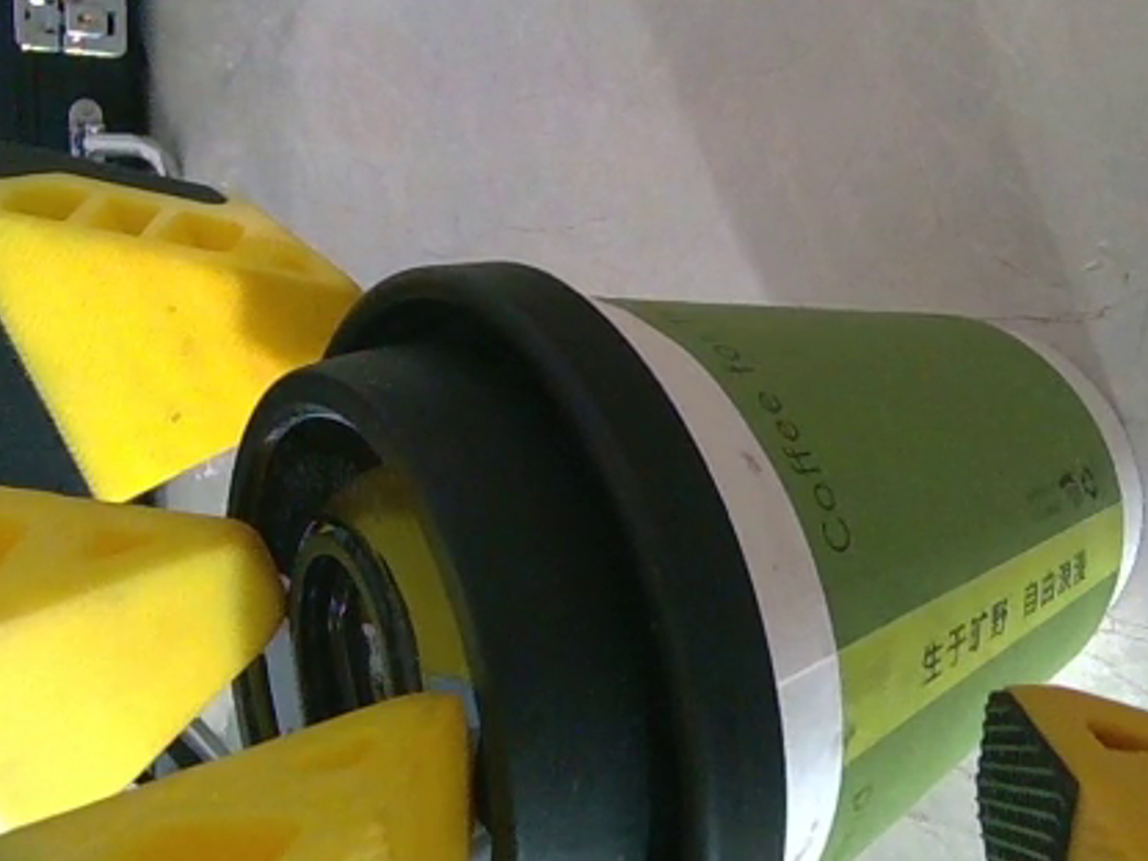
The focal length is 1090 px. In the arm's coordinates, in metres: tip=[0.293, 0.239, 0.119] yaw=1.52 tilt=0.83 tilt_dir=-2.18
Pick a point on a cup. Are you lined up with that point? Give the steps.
Cup: pixel (925, 476)
Going straight down, the gripper lands at: (733, 749)
Error right in the picture ≈ -0.006 m (measured parallel to the ground, though from here the point appears right of the landing spot)
Error up in the picture ≈ 0.018 m
Picture right, in the arm's axes = (cos(yaw), sin(yaw)) = (cos(1.52), sin(1.52)) = (0.051, 0.999)
Picture up, in the arm's axes = (-sin(yaw), cos(yaw)) = (-0.999, 0.051)
Move = error right · picture right + error up · picture up = -0.006 · (0.051, 0.999) + 0.018 · (-0.999, 0.051) = (-0.018, -0.005) m
Goal = tip + move = (0.293, 0.239) + (-0.018, -0.005) = (0.275, 0.234) m
Length of the move = √((-0.018)² + (-0.005)²) = 0.019 m
Lined up (within 0.02 m)? 0.019 < 0.02, so yes
